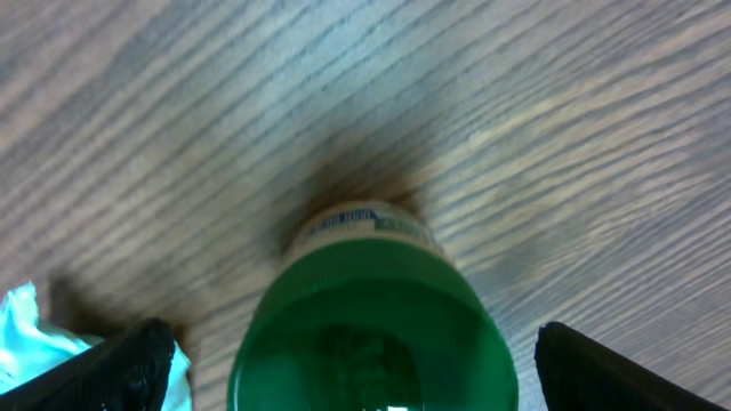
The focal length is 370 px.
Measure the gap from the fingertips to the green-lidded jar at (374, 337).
0.8 in
